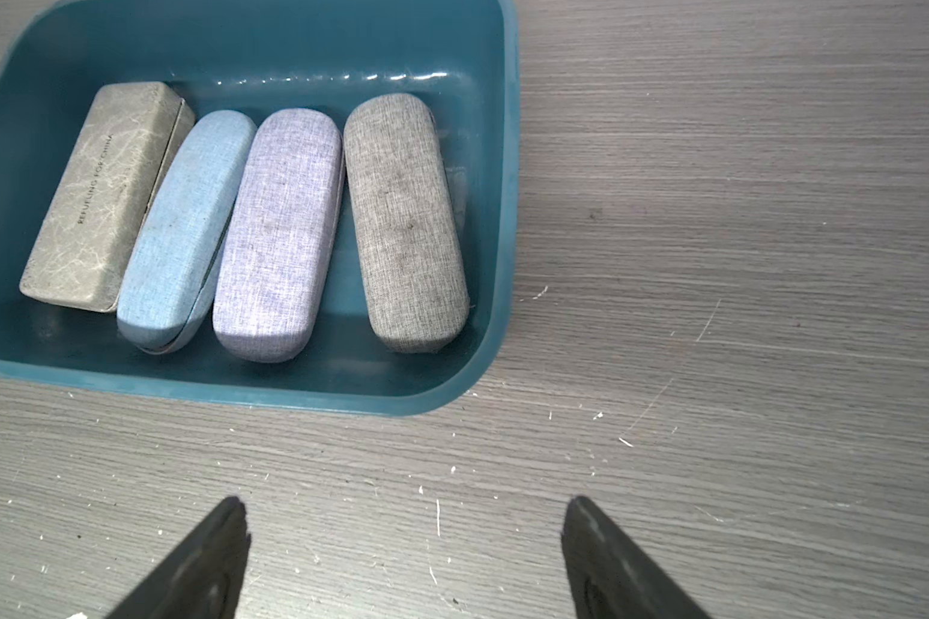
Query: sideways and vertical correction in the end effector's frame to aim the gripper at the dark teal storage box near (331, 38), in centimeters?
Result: Shift 6.4 centimeters left and 10.5 centimeters up.
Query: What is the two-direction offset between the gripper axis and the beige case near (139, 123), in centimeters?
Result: The gripper should go 19.3 centimeters left and 5.6 centimeters up.
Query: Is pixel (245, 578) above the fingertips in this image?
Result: No.
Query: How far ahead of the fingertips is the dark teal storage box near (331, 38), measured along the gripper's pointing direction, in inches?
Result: I'd say 10.3 inches.
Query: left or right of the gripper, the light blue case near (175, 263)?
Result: The answer is left.
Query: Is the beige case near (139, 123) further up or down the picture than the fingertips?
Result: In the picture, the beige case near (139, 123) appears further up.
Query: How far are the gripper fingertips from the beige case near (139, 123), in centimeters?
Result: Close to 30.3 centimeters.
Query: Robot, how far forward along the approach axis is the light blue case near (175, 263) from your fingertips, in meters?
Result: 0.153 meters or so.
